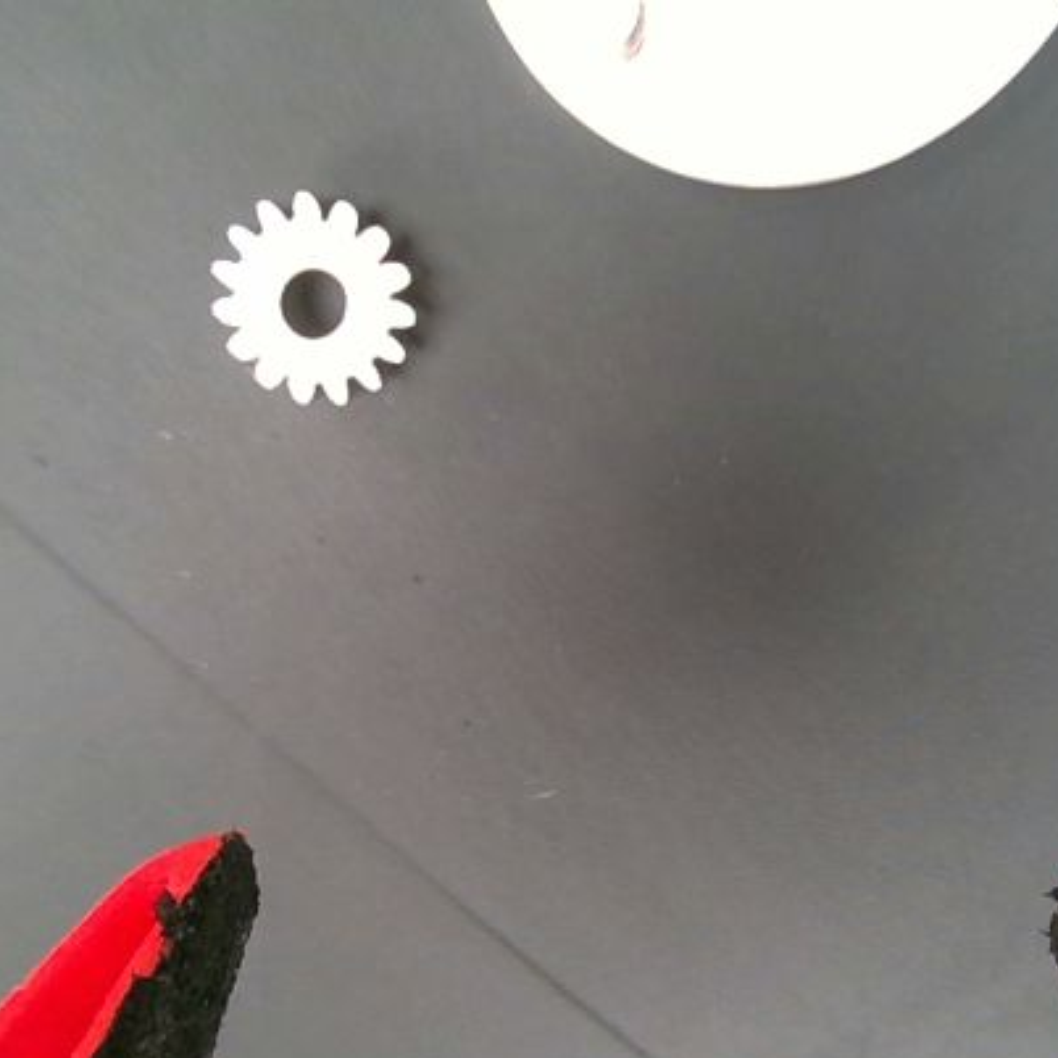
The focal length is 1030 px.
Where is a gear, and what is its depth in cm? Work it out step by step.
Location: (296, 243)
Edges: (239, 224), (375, 360)
Span in pixels = √((375 − 239)² + (360 − 224)²) = 192 px
Real span ≈ 3.7 cm
Depth = focal length × real span / span in pixels = 1030 × 3.7 / 192 = 19.8 cm
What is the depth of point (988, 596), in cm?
25.7
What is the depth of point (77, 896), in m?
0.289
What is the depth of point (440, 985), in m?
0.299
